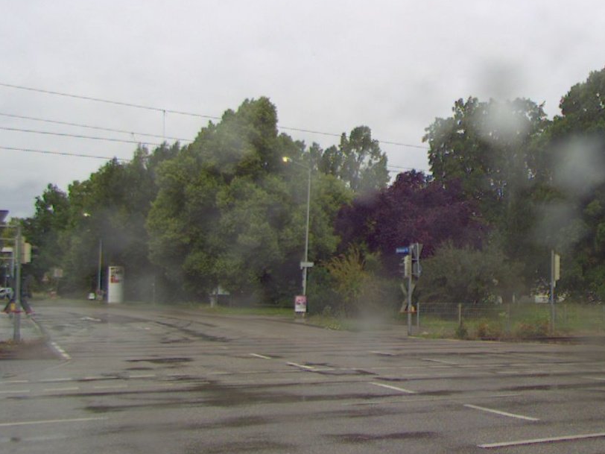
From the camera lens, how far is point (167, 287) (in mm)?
72892

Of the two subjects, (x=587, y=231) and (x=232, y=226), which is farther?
(x=232, y=226)

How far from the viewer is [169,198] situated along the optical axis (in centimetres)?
5740

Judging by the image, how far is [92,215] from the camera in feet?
241

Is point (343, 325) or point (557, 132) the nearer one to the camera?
point (343, 325)

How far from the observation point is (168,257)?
58.9 m

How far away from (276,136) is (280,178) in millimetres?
4164

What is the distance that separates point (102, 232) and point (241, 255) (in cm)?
2475

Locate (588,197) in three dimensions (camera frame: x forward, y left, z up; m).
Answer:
(44.96, -18.17, 1.90)

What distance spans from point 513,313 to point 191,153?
28456 millimetres

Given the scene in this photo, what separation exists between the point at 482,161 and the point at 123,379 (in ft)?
203

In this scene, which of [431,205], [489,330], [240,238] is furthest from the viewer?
[240,238]

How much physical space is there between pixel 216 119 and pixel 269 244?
11970mm

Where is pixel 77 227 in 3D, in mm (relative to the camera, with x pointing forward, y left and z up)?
(80214, 23176, -111)

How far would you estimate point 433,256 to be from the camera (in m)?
40.1

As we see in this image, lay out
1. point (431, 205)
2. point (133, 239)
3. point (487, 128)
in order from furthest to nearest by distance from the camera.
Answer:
point (133, 239), point (487, 128), point (431, 205)

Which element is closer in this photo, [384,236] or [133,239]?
[384,236]

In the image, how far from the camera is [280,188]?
56.8 meters

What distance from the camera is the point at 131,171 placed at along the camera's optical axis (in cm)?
7649

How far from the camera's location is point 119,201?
73091mm

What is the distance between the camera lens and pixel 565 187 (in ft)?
154

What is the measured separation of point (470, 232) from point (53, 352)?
32.1 meters

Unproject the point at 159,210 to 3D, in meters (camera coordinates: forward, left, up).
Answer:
(57.41, 10.60, 1.14)
